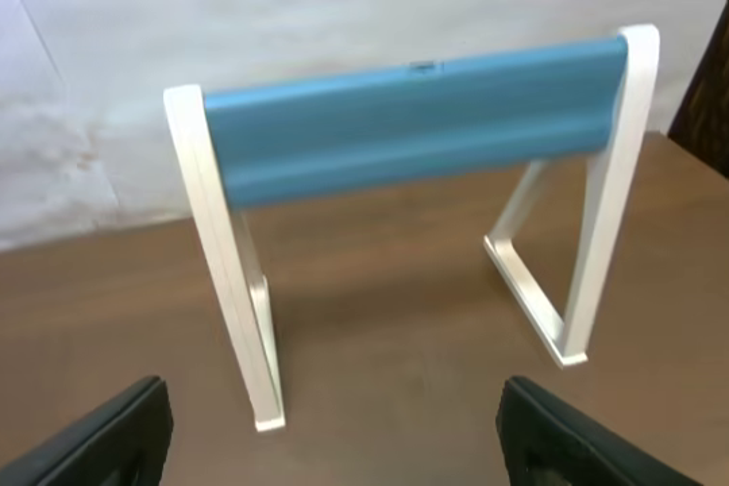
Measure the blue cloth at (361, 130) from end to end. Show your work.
Actual size: about 25.4 cm
Opposite edges: (216, 152), (615, 94)
Apparent size = sqrt((615 - 216)^2 + (152 - 94)^2) = 403 px
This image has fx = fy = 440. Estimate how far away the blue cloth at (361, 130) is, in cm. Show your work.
Distance = focal length * actual size / apparent size = 440 * 25.4 / 403 = 27.7 cm
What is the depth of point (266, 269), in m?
0.521
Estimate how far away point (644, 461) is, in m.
0.065
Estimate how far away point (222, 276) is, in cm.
30.2
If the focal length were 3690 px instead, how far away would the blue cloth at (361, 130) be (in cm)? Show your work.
Distance = focal length * actual size / apparent size = 3690 * 25.4 / 403 = 232.6 cm
